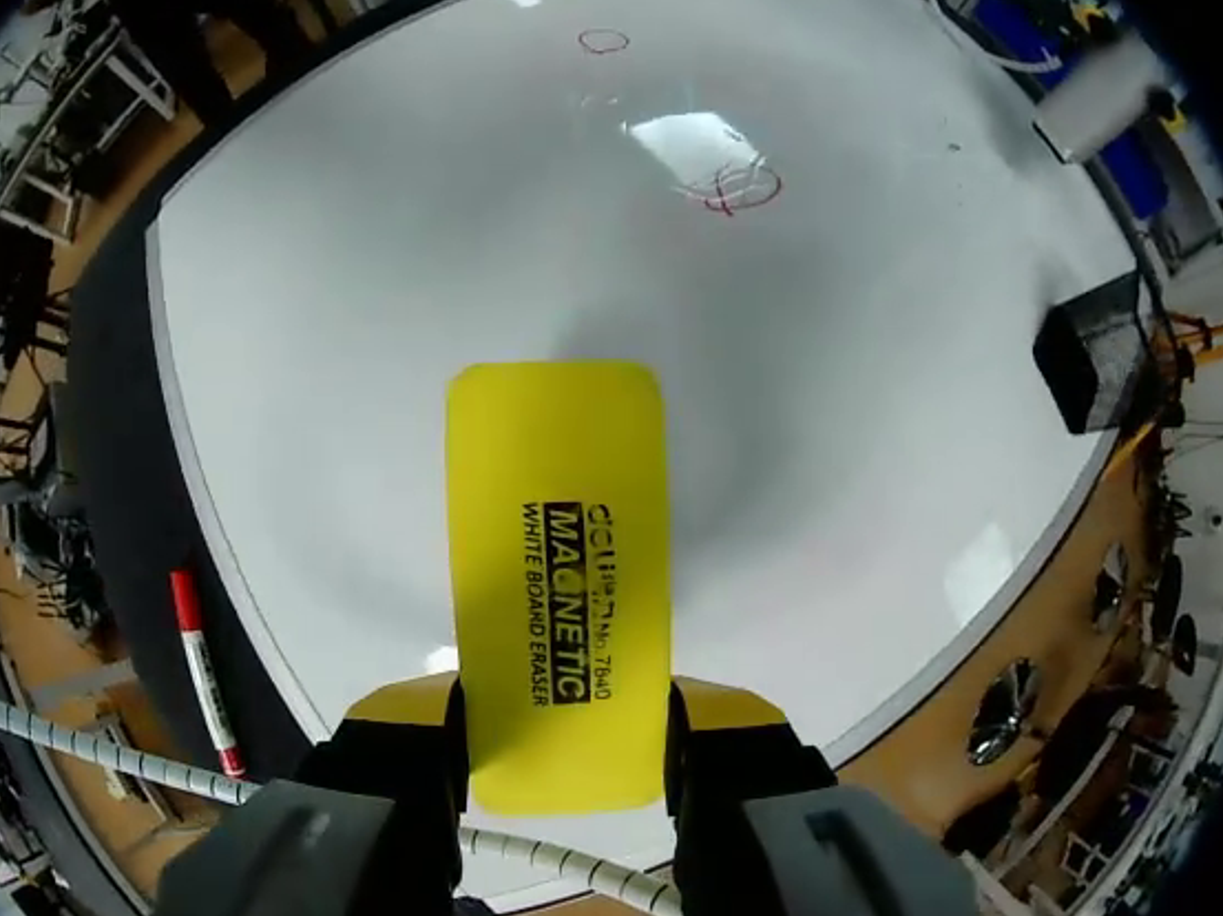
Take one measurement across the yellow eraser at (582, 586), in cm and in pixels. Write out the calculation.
Real size ≈ 4.4 cm
Edge pixels: (454, 590), (668, 584)
Size in the image = √((668 - 454)² + (590 - 584)²) = 214 px
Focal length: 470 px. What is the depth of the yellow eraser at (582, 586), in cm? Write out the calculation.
Depth = focal length · real size / size in the image = 470 · 4.4 / 214 = 9.7 cm
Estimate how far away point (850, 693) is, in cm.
17.9
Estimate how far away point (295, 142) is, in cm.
21.9
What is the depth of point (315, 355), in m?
0.21
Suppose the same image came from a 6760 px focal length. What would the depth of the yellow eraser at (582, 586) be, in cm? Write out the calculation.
Depth = focal length · real size / size in the image = 6760 · 4.4 / 214 = 139.0 cm
